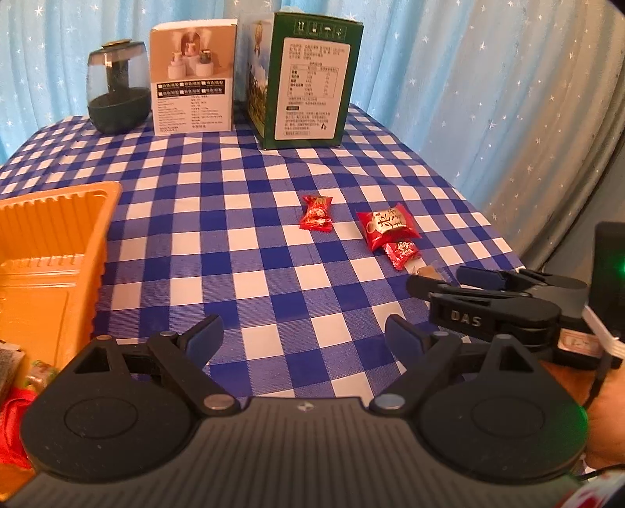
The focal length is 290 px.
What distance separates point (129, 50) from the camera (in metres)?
0.33

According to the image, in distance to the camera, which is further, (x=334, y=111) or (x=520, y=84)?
(x=520, y=84)

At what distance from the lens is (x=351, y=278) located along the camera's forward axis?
264mm

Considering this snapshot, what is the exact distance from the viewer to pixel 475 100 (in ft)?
2.04

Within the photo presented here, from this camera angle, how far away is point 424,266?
283 mm

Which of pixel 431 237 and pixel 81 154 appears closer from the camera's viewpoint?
pixel 431 237

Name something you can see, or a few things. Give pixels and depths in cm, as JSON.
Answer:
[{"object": "tray", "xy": [58, 242], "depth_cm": 21.2}, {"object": "small humidifier", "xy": [116, 93], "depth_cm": 37.5}]

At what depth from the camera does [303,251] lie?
0.28 meters

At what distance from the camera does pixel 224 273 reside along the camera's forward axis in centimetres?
24.7

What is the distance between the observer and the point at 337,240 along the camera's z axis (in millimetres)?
297

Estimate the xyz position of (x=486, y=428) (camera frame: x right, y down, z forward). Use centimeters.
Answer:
(3.9, 3.8, 4.4)

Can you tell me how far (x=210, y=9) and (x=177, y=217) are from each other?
0.62 m

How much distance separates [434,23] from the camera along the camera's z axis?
1.657ft

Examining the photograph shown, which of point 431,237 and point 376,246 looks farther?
point 431,237

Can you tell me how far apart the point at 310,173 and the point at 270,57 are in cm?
16.2

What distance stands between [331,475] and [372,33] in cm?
73.0

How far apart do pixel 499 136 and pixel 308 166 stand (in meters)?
0.74

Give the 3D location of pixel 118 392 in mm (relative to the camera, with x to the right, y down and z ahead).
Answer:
(-46, 36, 55)
